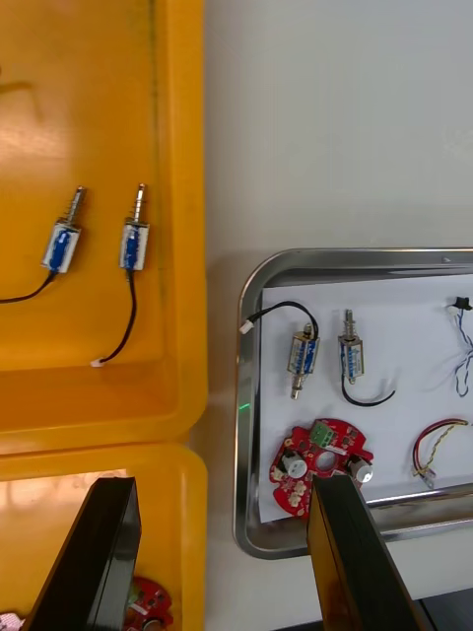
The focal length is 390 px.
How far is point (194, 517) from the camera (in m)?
0.24
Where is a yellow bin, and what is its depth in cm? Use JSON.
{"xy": [108, 100], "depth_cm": 22.5}
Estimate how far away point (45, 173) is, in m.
0.23
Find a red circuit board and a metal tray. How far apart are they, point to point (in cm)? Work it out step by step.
Red circuit board: pixel (296, 498), depth ~ 31.9 cm
Metal tray: pixel (394, 518), depth ~ 34.6 cm
Gap across the image ~ 9.9 cm
Depth gap = 34.6 - 31.9 = 2.7 cm
Straight-line distance = sqrt(gap across the image**2 + depth gap**2) = sqrt(9.9**2 + 2.7**2) = 10.3 cm
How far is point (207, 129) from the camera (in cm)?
24.4
